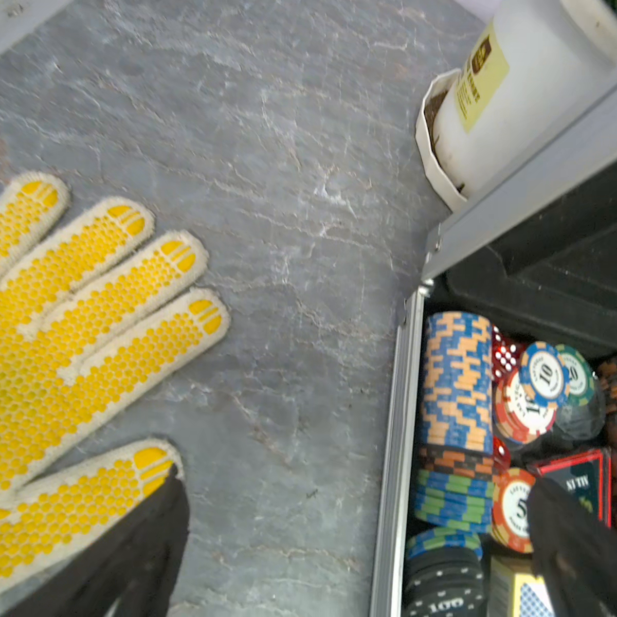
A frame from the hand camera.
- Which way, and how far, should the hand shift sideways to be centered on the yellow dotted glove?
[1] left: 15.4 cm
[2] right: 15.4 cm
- [1] left: 15.4 cm
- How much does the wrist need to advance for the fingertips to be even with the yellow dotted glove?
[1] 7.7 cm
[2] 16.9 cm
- [1] 7.7 cm
